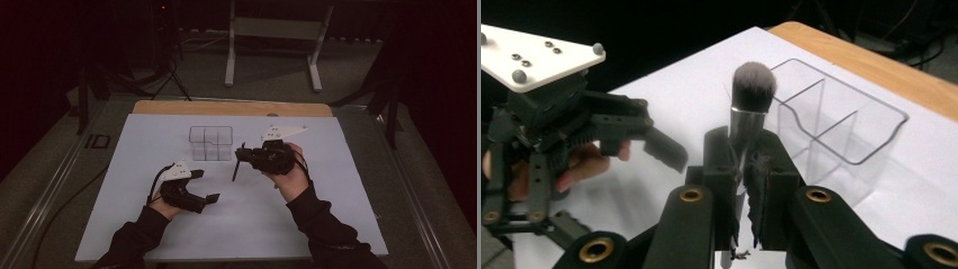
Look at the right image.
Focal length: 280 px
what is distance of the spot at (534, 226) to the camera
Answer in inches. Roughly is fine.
The spot at (534, 226) is at a depth of 6in.
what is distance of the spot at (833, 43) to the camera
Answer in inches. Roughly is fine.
The spot at (833, 43) is at a depth of 21in.
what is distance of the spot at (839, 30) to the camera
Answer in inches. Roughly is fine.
The spot at (839, 30) is at a depth of 58in.
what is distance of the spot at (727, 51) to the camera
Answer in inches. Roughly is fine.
The spot at (727, 51) is at a depth of 21in.
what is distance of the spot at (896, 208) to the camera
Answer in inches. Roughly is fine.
The spot at (896, 208) is at a depth of 11in.
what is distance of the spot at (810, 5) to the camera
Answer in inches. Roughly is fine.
The spot at (810, 5) is at a depth of 54in.
